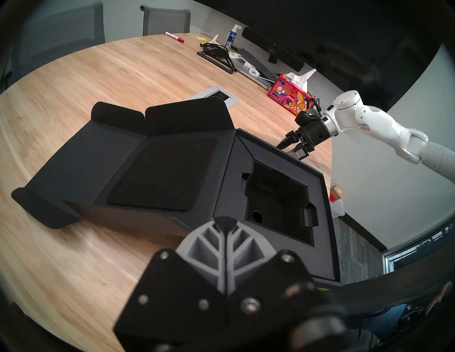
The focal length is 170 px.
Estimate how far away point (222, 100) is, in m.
0.286
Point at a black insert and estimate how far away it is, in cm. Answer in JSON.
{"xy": [278, 205], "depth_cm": 36.9}
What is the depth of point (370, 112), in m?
0.409
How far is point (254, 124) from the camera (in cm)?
66.8
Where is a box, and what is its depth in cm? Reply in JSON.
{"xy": [285, 93], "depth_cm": 85.7}
